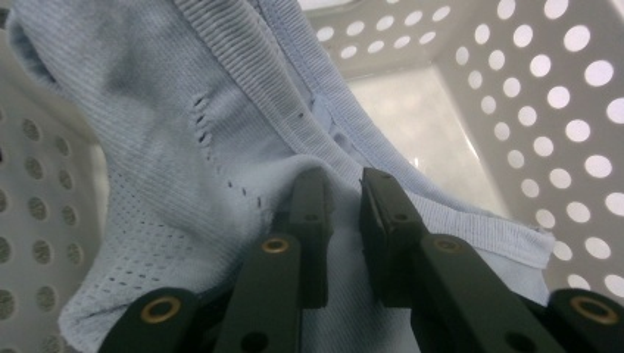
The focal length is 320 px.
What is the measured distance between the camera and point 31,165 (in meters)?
0.110

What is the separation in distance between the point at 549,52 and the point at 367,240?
0.110 m

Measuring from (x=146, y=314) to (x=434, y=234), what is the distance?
63 mm

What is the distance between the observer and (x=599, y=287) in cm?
12.9

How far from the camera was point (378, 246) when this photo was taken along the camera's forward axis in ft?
0.265

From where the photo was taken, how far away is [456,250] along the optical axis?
69 mm

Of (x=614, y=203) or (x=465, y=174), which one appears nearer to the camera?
(x=614, y=203)

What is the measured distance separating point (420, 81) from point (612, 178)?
3.91 inches

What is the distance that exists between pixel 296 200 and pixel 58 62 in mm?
69

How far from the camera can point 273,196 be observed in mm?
91

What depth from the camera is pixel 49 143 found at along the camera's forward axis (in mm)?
122

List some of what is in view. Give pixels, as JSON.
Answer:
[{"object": "blue garment", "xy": [220, 133]}]

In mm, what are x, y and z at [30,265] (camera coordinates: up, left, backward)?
(-28, 86, -97)

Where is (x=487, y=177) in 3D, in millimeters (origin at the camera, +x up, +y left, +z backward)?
(-1, -94, -168)

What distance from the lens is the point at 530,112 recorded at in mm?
139

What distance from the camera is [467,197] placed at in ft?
0.543

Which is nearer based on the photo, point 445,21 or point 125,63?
point 125,63
